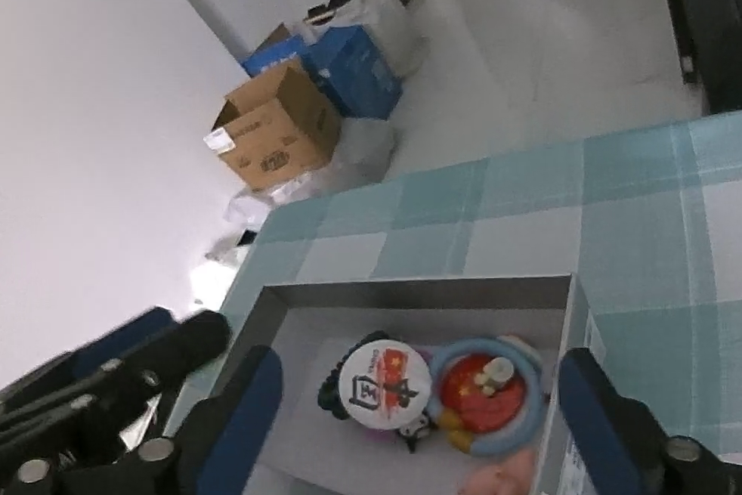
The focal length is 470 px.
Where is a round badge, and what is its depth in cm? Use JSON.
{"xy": [386, 375], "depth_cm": 20.2}
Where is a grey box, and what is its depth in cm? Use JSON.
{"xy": [310, 324], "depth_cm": 27.9}
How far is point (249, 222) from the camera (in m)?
1.139
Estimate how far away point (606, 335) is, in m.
0.205
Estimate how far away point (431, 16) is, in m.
1.809
